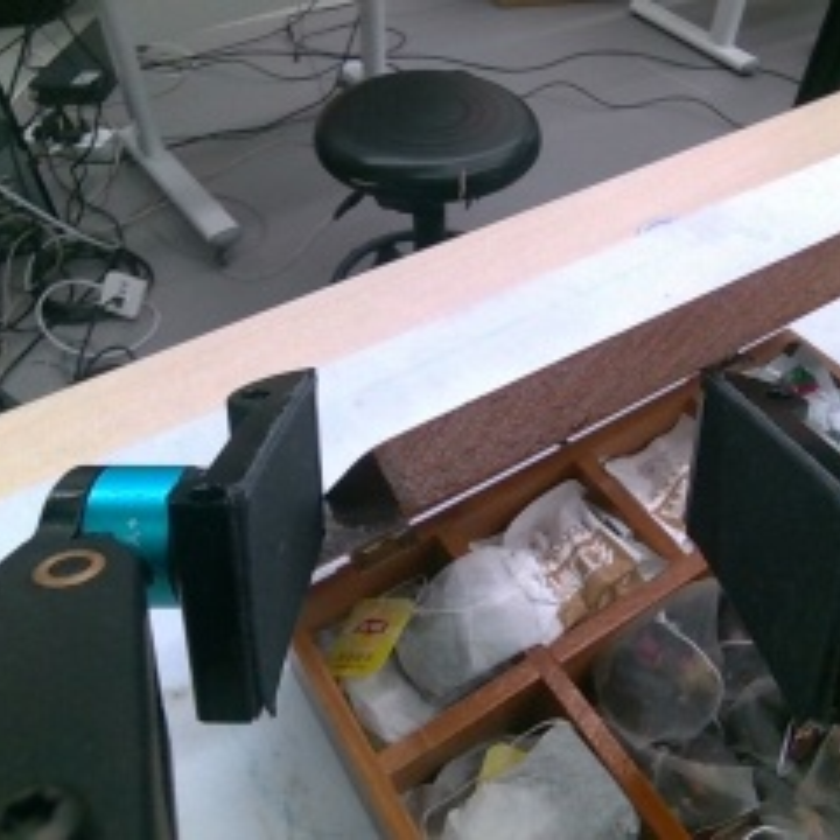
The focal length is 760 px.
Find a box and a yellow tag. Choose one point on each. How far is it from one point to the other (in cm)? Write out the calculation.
Box: pixel (540, 691), depth ≈ 23.9 cm
Yellow tag: pixel (362, 649), depth ≈ 25.3 cm
Gap in the image plane ≈ 5.8 cm
Depth gap = 25.3 − 23.9 = 1.4 cm
Total distance = √(gap in the image plane² + depth gap²) = √(5.8² + 1.4²) = 6.0 cm
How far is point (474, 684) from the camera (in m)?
0.242
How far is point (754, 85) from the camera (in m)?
2.044
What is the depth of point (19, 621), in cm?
6.2
